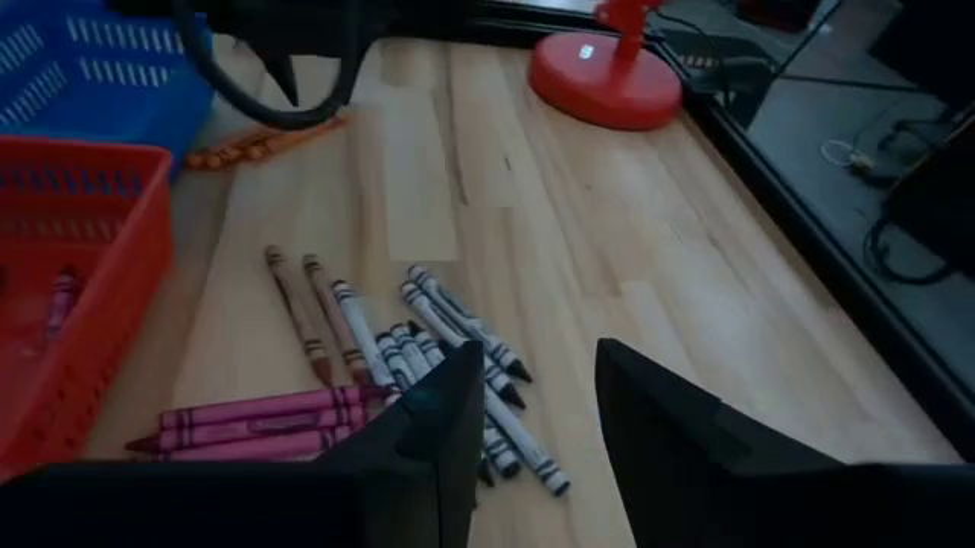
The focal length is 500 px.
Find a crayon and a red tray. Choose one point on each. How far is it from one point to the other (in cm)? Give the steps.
Crayon: at (468, 321), depth ≈ 25.6 cm
Red tray: at (83, 189), depth ≈ 23.3 cm
Offset in the image plane ≈ 19.3 cm
Depth offset = 25.6 − 23.3 = 2.3 cm
Total distance = √(offset in the image plane² + depth offset²) = √(19.3² + 2.3²) = 19.4 cm
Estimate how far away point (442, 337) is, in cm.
25.1
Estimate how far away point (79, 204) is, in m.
0.237
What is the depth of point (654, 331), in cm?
28.3
